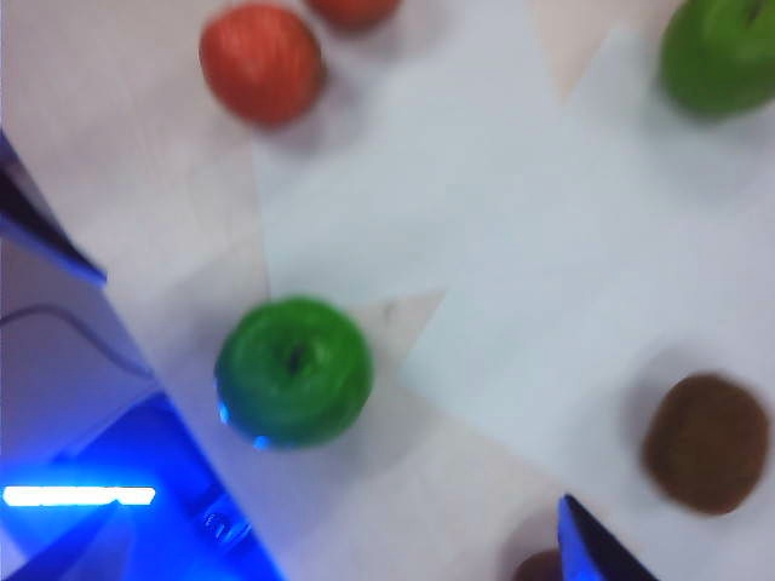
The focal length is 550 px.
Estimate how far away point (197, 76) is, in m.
0.393
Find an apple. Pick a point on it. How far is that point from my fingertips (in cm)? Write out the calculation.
Where the fingertips would meet: pixel (343, 503), depth ≈ 9.6 cm
Apple: pixel (294, 374), depth ≈ 26.1 cm
Forward = object depth - fingertip depth = 26.1 - 9.6 = 16.5 cm
Right of the fingertips ≈ -3.8 cm
Down from the fingertips ≈ 0.4 cm
Distance = √(forward² + right² + down²) = √(16.5² + (-3.8)² + 0.4²) = 16.9 cm
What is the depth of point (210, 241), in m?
0.356
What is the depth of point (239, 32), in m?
0.320
